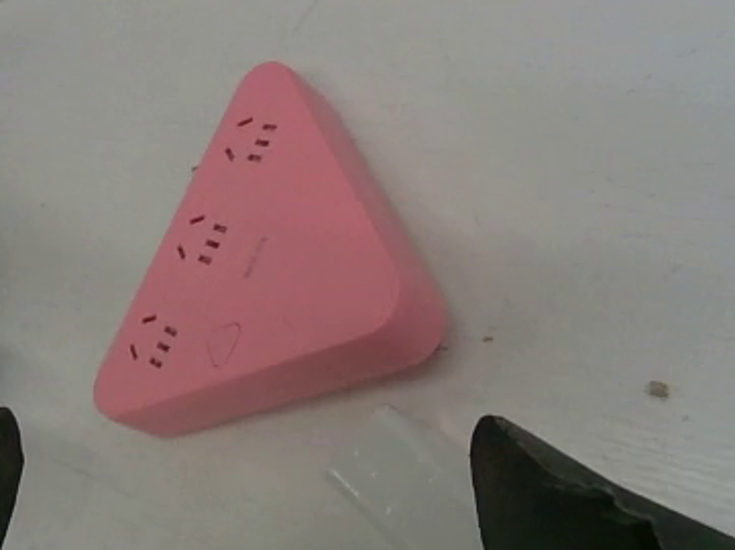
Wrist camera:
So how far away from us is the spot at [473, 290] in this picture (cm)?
Approximately 28.6 centimetres.
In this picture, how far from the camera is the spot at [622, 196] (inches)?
Approximately 11.0 inches.
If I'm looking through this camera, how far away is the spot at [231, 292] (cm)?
Approximately 27.6 centimetres.
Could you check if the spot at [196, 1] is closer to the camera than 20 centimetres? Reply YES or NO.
NO.
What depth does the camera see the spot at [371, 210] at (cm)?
Approximately 26.3 centimetres.
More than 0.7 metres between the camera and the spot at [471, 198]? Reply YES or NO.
NO.
